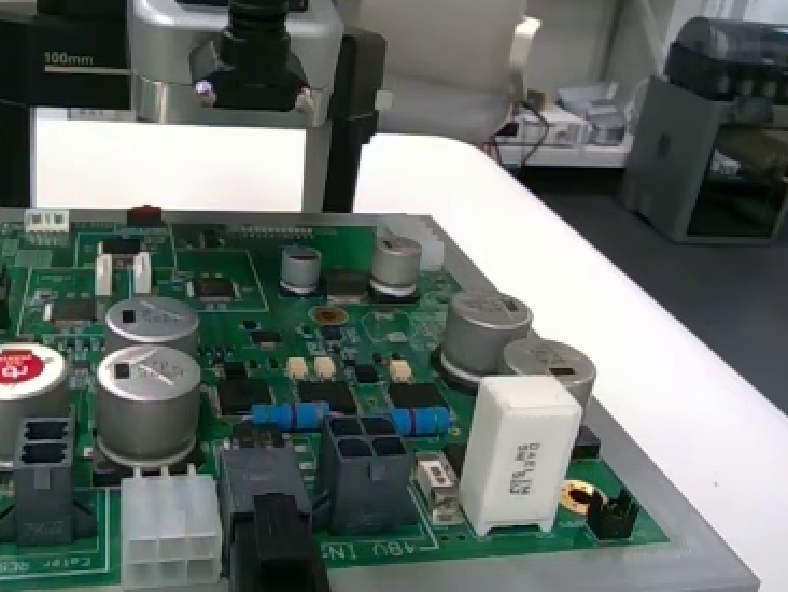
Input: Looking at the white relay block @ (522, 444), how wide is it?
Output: 1.6 centimeters.
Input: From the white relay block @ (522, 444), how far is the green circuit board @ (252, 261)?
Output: 11.3 centimeters.
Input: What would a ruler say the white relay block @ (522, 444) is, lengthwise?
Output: 2.5 centimeters.
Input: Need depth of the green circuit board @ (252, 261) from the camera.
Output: 23.1 centimeters.
